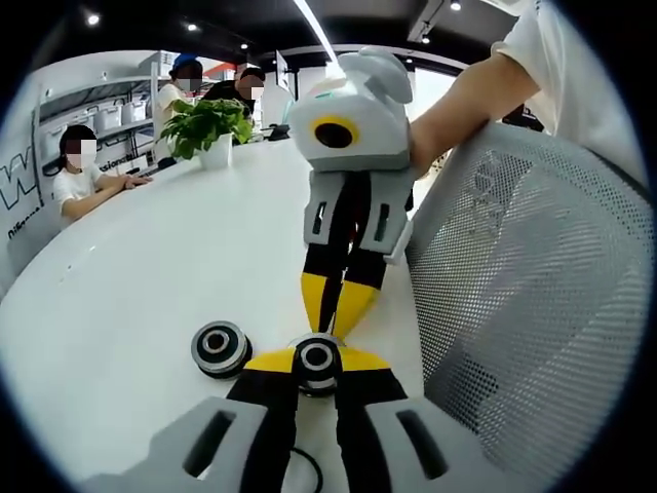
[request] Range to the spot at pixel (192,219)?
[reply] 33.1 cm
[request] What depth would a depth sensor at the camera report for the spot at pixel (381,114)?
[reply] 10.0 cm
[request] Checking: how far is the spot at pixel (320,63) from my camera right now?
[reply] 402.2 cm
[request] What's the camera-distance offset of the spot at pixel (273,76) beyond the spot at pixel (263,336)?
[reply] 405.8 cm
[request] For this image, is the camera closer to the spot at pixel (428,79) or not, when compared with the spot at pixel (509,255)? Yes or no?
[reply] no
